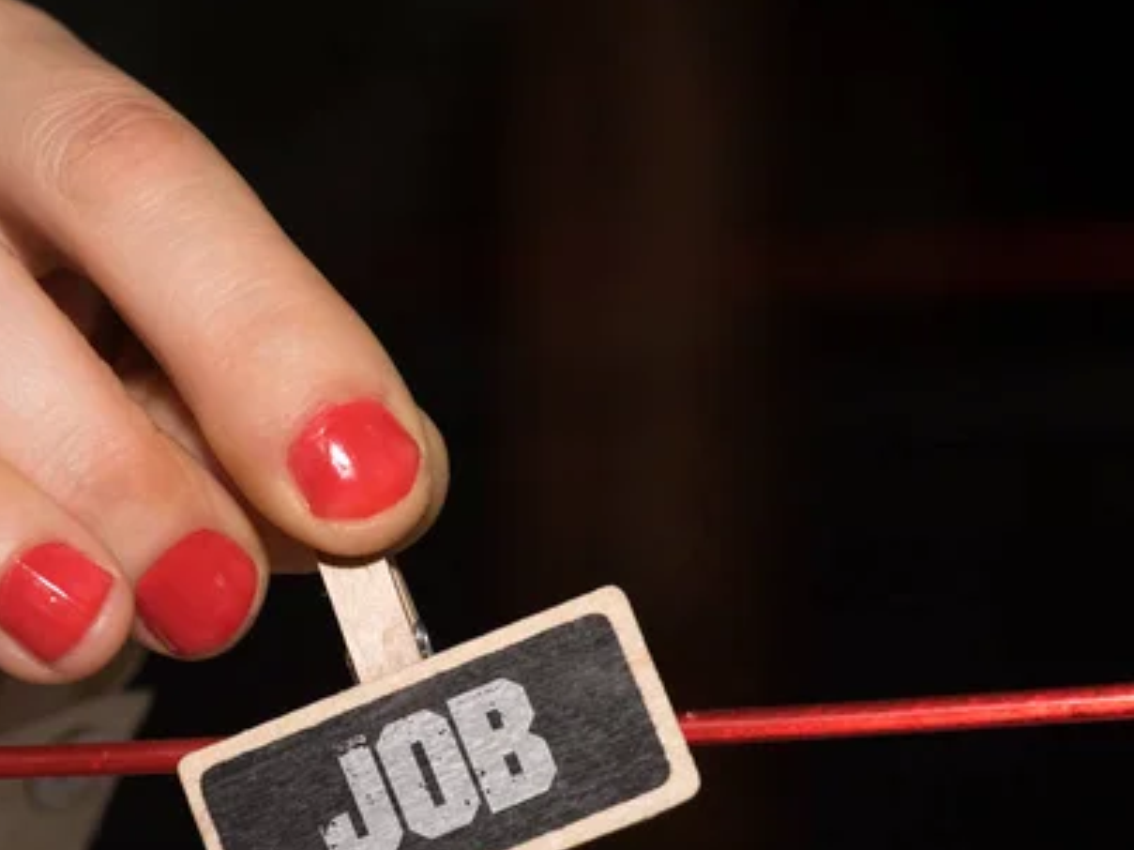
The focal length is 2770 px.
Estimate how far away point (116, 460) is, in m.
0.263
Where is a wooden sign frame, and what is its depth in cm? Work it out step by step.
Location: (409, 674)
Edge pixels: (201, 831), (657, 674)
Size in the image = √((657 − 201)² + (831 − 674)²) = 482 px
Actual size ≈ 4.5 cm
Depth = focal length × actual size / size in the image = 2770 × 4.5 / 482 = 25.9 cm
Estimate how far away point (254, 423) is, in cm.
25.8
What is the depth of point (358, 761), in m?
0.255
